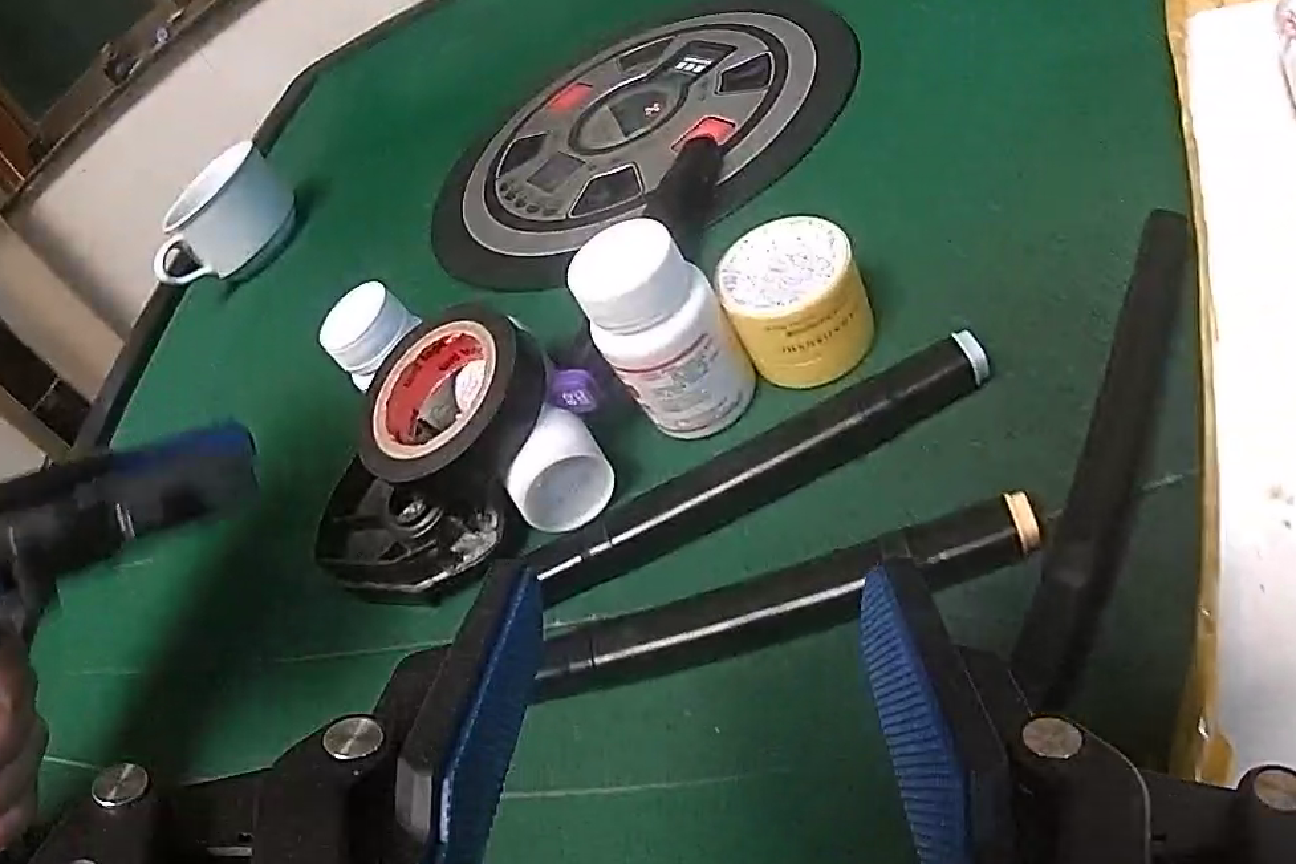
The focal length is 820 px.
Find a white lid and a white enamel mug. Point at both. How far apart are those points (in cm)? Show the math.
White lid: at (630, 279), depth ≈ 20.4 cm
White enamel mug: at (232, 213), depth ≈ 45.1 cm
Difference in the image plane ≈ 28.5 cm
Depth difference = 45.1 - 20.4 = 24.7 cm
Straight-line distance = √(difference in the image plane² + depth difference²) = √(28.5² + 24.7²) = 37.7 cm
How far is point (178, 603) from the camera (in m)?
0.306
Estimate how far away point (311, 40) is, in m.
1.349
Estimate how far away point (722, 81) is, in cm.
37.2
